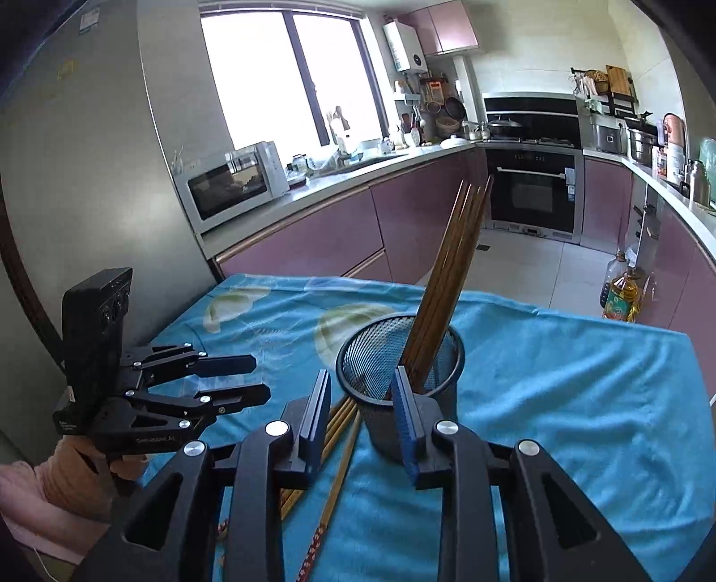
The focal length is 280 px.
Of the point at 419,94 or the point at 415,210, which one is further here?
the point at 419,94

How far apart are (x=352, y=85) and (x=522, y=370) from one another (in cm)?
239.6

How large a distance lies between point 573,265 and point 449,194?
1.042 metres

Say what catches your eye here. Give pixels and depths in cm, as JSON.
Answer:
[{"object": "microwave", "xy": [233, 183], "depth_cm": 87.3}, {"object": "cup", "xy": [398, 358], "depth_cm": 22.9}]

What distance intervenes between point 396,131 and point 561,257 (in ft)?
5.550

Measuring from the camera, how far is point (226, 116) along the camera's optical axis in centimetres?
110.3

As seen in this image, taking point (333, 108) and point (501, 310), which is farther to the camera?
point (333, 108)

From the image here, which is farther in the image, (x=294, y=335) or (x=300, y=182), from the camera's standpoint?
(x=300, y=182)

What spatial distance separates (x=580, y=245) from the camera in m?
1.657

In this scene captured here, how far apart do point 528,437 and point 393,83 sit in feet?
8.471

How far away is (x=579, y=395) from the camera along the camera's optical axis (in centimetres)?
19.8

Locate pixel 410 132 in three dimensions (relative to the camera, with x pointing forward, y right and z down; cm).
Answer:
(195.8, 43.1, -150.6)

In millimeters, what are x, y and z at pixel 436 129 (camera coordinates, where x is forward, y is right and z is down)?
(2206, 754, -1780)

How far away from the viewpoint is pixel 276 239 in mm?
883

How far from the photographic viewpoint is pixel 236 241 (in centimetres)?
79.0

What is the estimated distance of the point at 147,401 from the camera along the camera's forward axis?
0.137m

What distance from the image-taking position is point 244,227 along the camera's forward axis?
0.794 meters

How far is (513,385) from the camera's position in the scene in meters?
0.239
